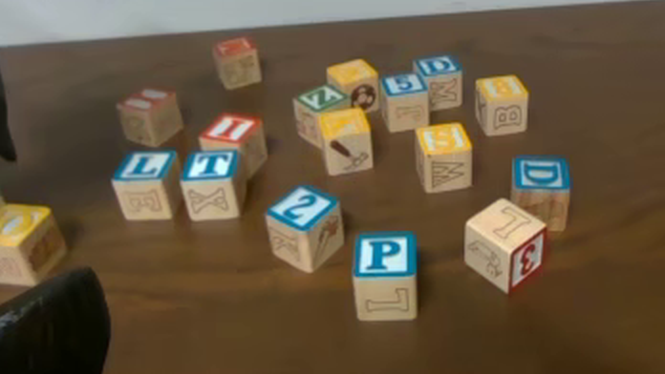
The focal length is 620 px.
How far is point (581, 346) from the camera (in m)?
0.286
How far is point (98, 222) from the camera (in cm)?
37.2
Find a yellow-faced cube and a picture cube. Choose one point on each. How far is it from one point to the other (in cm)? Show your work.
Yellow-faced cube: pixel (20, 247), depth ~ 31.3 cm
Picture cube: pixel (385, 254), depth ~ 30.0 cm
Difference across the image ~ 18.6 cm
Depth difference = 31.3 - 30.0 = 1.3 cm
Total distance = sqrt(difference across the image**2 + depth difference**2) = sqrt(18.6**2 + 1.3**2) = 18.6 cm
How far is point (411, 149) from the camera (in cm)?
42.8
